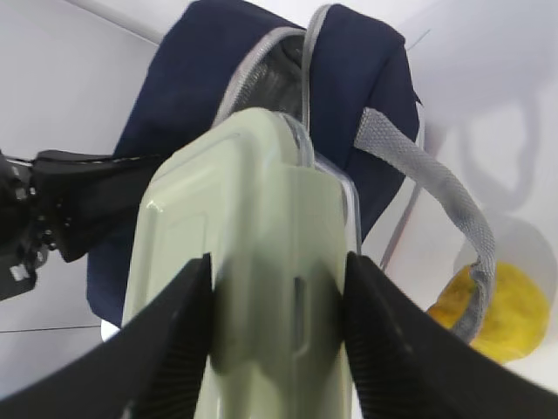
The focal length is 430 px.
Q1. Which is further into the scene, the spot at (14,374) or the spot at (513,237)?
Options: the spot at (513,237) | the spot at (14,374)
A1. the spot at (14,374)

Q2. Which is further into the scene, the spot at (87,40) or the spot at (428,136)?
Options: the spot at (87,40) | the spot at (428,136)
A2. the spot at (87,40)

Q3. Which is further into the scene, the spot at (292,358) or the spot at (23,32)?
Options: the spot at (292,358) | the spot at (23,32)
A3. the spot at (23,32)

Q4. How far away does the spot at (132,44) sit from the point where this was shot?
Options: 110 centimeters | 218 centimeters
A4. 110 centimeters

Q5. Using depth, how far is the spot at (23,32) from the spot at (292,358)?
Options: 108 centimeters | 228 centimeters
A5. 108 centimeters

